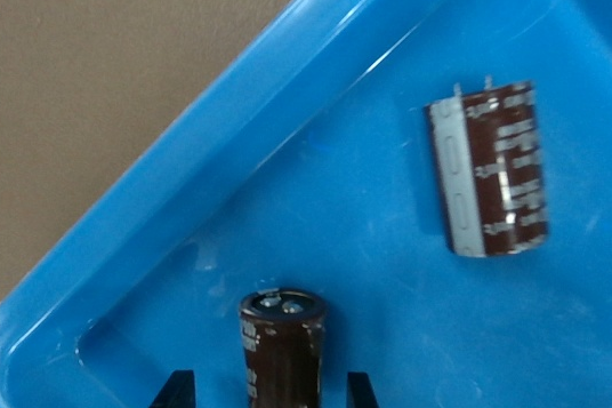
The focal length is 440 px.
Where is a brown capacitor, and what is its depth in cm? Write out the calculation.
Location: (282, 386)
Opposite edges: (247, 386), (321, 386)
Apparent size = 321 - 247 = 74 px
Actual size ~ 2.4 cm
Distance from the camera = focal length * actual size / apparent size = 440 * 2.4 / 74 = 14.3 cm
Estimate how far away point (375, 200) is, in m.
0.152
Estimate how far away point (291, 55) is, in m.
0.112
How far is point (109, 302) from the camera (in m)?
0.162
